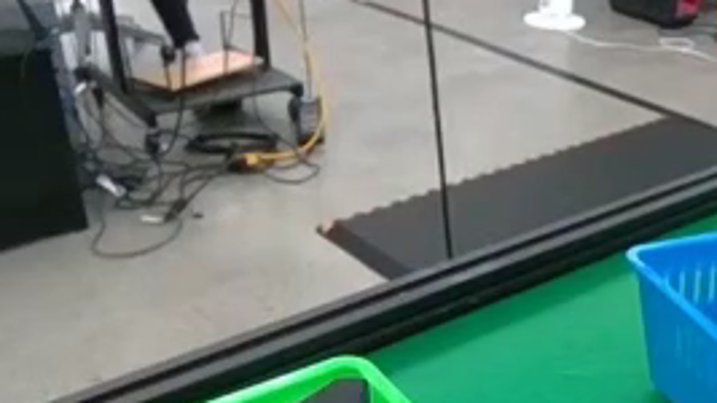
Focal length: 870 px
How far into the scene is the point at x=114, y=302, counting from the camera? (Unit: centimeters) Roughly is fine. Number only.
208
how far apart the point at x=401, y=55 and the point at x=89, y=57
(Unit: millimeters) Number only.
1242
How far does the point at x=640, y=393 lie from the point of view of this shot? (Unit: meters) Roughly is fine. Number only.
0.33
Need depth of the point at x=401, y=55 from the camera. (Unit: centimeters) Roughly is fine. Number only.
379
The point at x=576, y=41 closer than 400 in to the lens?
Yep.
